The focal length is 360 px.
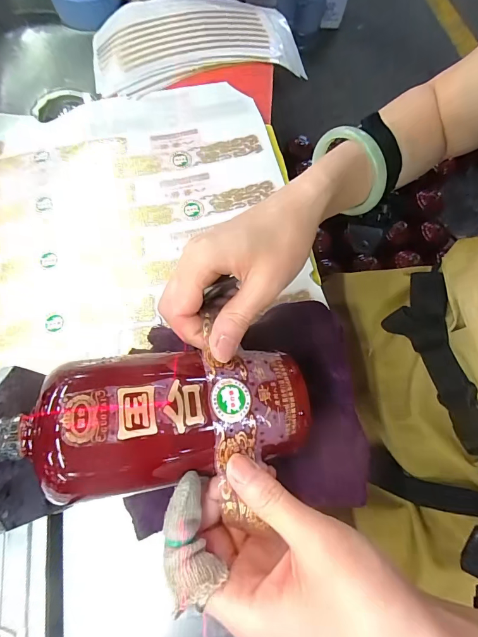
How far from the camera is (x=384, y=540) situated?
410 mm

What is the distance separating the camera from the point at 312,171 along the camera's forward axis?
0.257m

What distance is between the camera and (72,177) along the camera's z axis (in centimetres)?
38.3

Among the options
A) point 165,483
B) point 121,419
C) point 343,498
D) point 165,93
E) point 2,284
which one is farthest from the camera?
point 165,93

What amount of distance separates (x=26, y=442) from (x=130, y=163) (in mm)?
298

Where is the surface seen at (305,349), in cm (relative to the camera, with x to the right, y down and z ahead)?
(5.7, 2.5, 30.6)

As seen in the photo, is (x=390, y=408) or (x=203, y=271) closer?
(x=203, y=271)

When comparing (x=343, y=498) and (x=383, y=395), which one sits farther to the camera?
(x=383, y=395)

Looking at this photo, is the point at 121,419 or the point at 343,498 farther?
the point at 343,498

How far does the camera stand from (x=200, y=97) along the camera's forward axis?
0.427 m

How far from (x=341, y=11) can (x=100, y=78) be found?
1.801 m

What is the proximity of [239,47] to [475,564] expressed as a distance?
59.6cm

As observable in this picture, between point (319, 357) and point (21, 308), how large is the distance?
0.285 metres

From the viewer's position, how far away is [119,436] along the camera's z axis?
0.647ft

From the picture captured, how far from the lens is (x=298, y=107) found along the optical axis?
54.49 inches

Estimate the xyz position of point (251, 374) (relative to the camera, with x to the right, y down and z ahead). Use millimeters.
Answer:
(8, 35, 235)

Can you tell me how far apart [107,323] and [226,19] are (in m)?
0.455

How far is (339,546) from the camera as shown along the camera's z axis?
187 mm

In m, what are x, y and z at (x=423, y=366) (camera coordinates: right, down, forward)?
(0.189, 0.047, 0.371)

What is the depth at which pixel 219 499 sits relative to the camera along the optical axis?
22.4 cm

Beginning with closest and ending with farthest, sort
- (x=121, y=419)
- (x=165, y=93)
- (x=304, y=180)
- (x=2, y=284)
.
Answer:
(x=121, y=419) → (x=304, y=180) → (x=2, y=284) → (x=165, y=93)

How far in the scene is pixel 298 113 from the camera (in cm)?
141.1

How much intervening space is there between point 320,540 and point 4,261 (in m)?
0.366
